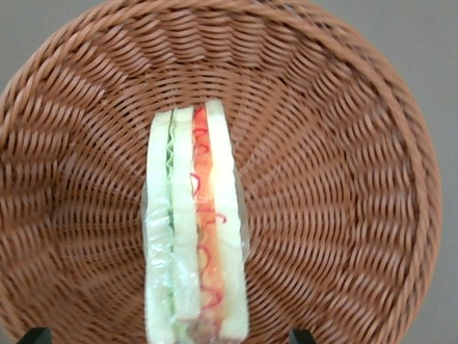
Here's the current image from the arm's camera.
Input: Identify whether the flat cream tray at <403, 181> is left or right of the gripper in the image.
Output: Not visible
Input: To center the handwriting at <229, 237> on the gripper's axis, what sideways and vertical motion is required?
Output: Handwriting not visible
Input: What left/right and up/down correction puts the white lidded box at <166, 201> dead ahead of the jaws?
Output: White lidded box not visible
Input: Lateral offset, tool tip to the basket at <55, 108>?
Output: 3.2 inches to the left
